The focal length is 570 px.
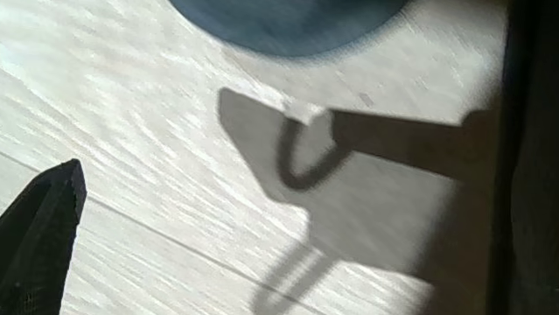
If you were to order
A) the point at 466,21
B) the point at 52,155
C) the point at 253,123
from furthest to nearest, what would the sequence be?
the point at 52,155, the point at 253,123, the point at 466,21

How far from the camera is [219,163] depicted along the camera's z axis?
19.4cm

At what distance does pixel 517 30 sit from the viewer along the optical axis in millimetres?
134

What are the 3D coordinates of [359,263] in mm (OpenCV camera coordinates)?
(27, 37, 192)

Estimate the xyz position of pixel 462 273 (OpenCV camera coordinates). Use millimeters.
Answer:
(57, 37, 176)

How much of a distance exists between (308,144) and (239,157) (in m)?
0.03

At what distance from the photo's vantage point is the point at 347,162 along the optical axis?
0.566 feet

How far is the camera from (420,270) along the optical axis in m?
0.18

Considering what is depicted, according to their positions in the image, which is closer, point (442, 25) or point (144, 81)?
point (442, 25)

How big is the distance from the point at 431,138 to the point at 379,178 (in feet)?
0.07

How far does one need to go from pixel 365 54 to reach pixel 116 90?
91 millimetres

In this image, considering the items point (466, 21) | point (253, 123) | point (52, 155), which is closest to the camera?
point (466, 21)

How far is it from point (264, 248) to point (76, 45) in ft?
0.32

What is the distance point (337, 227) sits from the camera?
0.615ft

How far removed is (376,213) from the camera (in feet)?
0.58

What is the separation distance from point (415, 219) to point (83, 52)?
0.404 ft

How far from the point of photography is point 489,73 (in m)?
0.14

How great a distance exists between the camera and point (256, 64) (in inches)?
6.68

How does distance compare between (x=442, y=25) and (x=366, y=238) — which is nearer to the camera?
(x=442, y=25)

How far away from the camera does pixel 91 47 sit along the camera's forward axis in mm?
191

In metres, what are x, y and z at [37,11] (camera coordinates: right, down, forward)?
(-0.083, -0.049, 0.192)

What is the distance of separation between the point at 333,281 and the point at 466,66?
0.09 m

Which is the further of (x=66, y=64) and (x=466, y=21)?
(x=66, y=64)
